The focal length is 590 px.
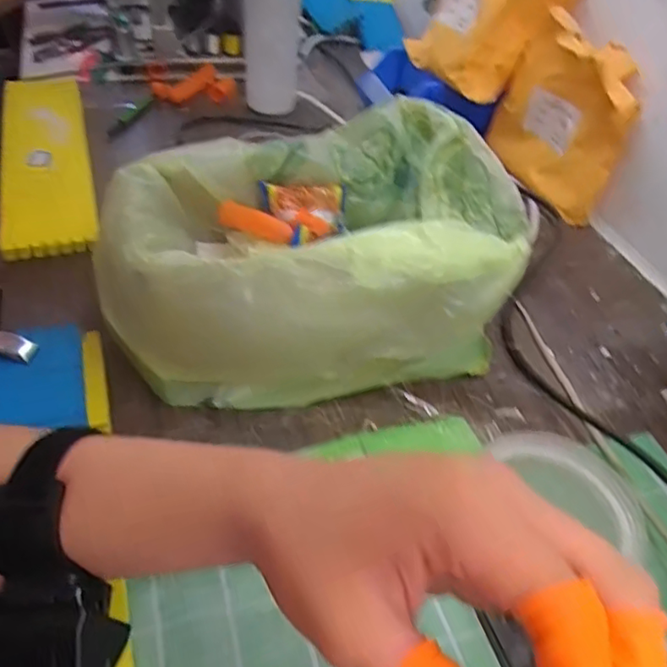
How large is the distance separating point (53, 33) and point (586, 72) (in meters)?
0.78

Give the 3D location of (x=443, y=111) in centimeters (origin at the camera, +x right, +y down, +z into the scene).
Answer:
(9.2, -18.7, 49.6)

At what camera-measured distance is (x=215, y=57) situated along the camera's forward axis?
85.2 cm

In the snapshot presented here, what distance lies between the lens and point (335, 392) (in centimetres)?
44.0

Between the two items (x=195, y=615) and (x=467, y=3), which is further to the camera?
(x=467, y=3)

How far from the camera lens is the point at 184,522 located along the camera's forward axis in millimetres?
231

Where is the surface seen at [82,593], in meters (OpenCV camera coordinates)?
(-0.108, 0.112, 0.254)

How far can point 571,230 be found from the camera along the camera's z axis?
646 millimetres

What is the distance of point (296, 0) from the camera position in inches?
28.82

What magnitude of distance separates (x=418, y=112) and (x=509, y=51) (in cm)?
27.1

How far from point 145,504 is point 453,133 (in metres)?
0.38

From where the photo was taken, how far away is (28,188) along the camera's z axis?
654mm

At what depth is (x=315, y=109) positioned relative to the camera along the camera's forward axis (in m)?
0.77

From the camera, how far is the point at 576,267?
598 millimetres

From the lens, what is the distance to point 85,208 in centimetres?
68.1

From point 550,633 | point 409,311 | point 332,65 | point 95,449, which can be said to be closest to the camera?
point 550,633

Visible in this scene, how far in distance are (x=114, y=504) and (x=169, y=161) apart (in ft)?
0.93

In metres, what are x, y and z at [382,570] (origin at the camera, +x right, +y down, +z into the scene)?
(0.015, 0.071, 0.177)

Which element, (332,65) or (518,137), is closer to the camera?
(518,137)

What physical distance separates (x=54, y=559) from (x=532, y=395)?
353 millimetres

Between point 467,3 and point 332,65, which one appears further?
point 332,65

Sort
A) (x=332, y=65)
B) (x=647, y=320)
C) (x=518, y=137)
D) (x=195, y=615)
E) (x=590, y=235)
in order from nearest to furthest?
1. (x=195, y=615)
2. (x=647, y=320)
3. (x=590, y=235)
4. (x=518, y=137)
5. (x=332, y=65)

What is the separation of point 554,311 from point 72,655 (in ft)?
1.51
